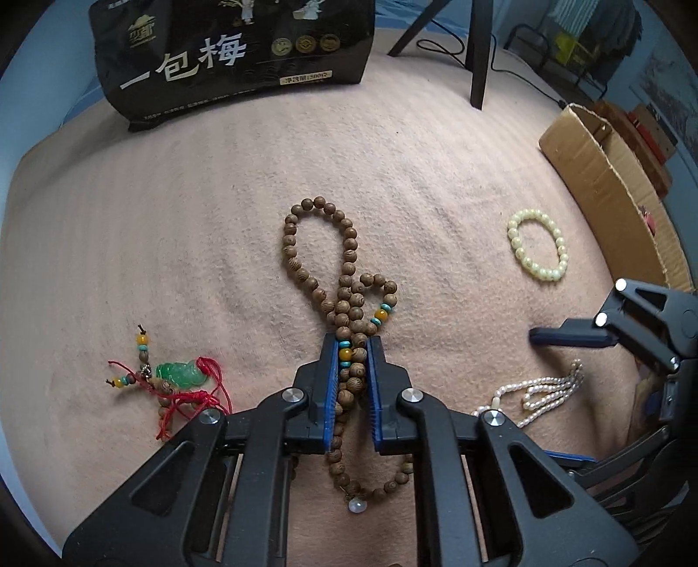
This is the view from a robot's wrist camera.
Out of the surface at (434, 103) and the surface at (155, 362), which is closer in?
the surface at (155, 362)
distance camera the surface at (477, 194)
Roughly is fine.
about 0.16 meters
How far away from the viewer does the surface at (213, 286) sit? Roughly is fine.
about 0.12 meters
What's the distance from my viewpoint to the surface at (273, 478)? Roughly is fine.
about 0.05 meters
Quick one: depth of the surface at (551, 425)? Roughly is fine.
about 0.11 meters
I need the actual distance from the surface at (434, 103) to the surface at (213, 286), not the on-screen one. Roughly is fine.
about 0.24 meters
